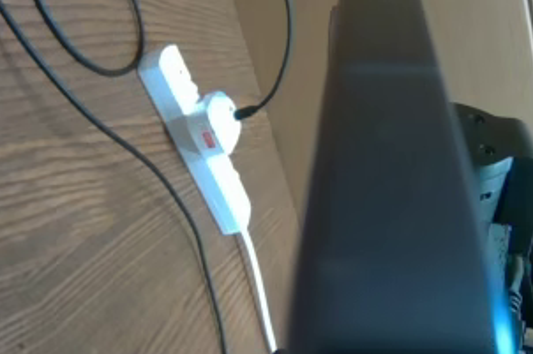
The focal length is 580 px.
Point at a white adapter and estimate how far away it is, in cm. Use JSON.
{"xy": [203, 127], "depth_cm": 54.2}
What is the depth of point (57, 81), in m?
0.389
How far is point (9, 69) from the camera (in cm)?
35.3
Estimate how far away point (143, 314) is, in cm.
44.1
